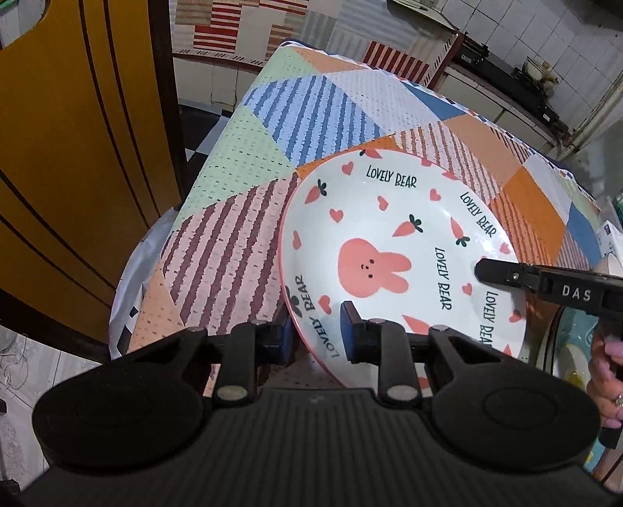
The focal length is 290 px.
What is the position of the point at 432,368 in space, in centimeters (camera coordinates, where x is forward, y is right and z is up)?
(8.3, 3.8, -4.1)

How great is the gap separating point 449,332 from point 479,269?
5.83 inches

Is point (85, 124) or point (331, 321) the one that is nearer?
point (331, 321)

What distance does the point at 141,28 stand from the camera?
8.92 inches

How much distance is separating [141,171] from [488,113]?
1.310 meters

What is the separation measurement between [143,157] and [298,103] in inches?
9.48

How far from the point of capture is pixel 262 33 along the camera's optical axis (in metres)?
0.907

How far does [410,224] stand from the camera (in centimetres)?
22.1

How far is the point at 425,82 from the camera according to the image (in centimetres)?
99.6

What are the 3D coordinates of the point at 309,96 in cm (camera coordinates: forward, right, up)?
(28.7, -0.6, 15.5)

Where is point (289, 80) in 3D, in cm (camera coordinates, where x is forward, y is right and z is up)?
(29.5, -2.9, 18.2)

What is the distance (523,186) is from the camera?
33.2 centimetres

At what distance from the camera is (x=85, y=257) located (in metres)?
0.288

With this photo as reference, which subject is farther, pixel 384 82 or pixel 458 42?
pixel 458 42

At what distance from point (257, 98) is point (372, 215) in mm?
168

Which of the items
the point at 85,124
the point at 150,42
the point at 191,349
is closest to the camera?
the point at 191,349

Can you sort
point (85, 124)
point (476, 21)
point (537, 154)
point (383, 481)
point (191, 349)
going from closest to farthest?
1. point (383, 481)
2. point (191, 349)
3. point (85, 124)
4. point (537, 154)
5. point (476, 21)

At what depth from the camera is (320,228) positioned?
0.190 meters

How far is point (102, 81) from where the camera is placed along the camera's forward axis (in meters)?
0.223

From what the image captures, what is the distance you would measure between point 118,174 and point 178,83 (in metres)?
1.096

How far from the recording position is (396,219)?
0.722 ft

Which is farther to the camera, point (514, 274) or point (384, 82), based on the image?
point (384, 82)

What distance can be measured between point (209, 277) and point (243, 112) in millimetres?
164
